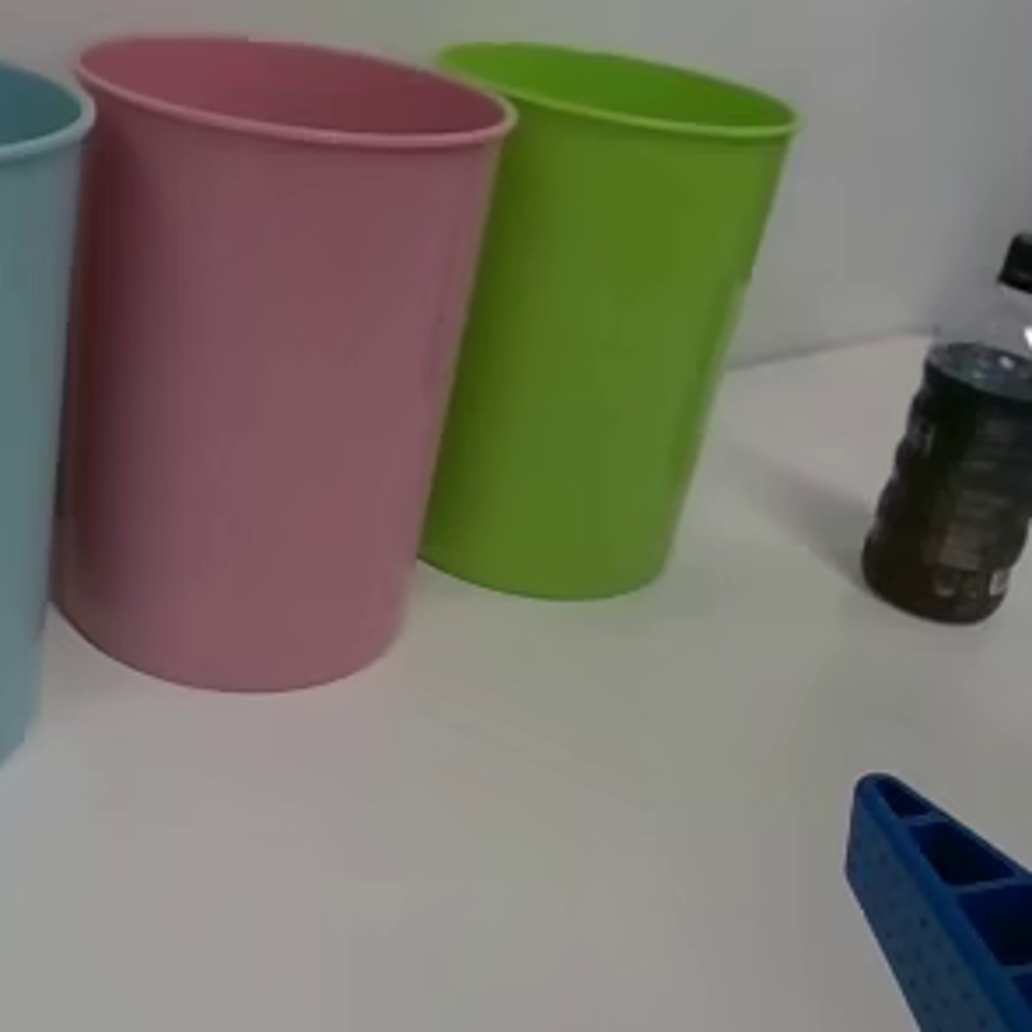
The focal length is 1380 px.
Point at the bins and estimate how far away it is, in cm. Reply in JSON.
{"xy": [264, 351], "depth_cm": 45.8}
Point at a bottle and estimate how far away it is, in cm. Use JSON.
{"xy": [970, 435], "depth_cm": 60.9}
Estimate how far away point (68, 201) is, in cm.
40.0
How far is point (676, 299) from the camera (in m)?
0.569
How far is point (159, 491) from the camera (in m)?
0.489
